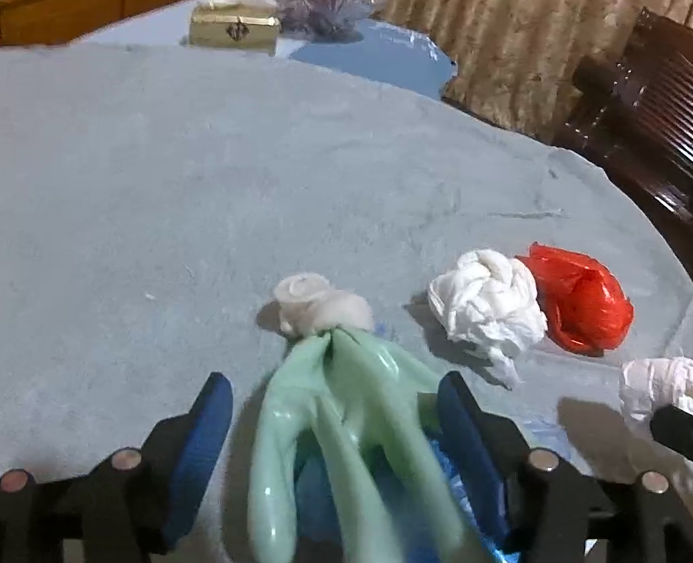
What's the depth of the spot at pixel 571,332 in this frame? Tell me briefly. Estimated at 21.7cm.
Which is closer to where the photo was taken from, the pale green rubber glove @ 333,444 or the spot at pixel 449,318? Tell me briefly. The pale green rubber glove @ 333,444.
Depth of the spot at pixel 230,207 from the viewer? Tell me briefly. The camera is 24.1cm from the spot at pixel 230,207.
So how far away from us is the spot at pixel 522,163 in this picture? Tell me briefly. Somewhere near 38.5cm.
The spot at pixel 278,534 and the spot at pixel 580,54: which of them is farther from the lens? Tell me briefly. The spot at pixel 580,54 is deeper.
